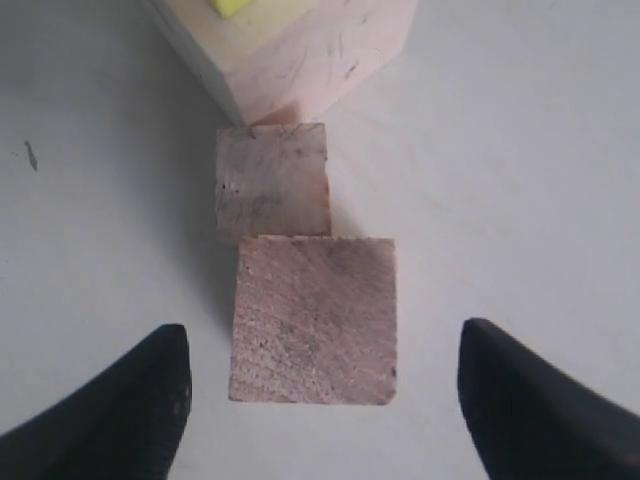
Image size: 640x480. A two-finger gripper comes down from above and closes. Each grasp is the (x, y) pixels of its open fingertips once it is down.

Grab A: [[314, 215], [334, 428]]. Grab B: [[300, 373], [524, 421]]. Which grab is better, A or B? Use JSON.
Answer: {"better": "A", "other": "finger_hits_object"}

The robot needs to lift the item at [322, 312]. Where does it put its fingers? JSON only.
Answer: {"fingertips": [[218, 315], [418, 320]]}

